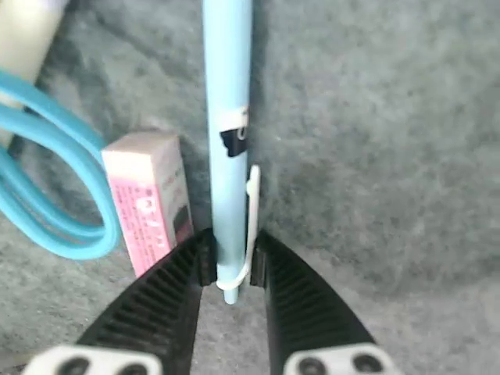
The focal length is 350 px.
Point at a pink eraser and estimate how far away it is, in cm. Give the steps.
Location: (148, 199)
Edges: (137, 132), (164, 256)
Apparent size = sqrt((164 - 137)^2 + (256 - 132)^2) = 127 px
Actual size: about 3.8 cm
Distance = focal length * actual size / apparent size = 350 * 3.8 / 127 = 10.5 cm
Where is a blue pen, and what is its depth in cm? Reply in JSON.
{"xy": [226, 94], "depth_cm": 8.4}
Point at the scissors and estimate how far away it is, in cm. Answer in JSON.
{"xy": [47, 125], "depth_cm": 9.5}
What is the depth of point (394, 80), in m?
0.090
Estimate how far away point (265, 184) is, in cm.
11.0
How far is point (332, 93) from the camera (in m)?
0.094
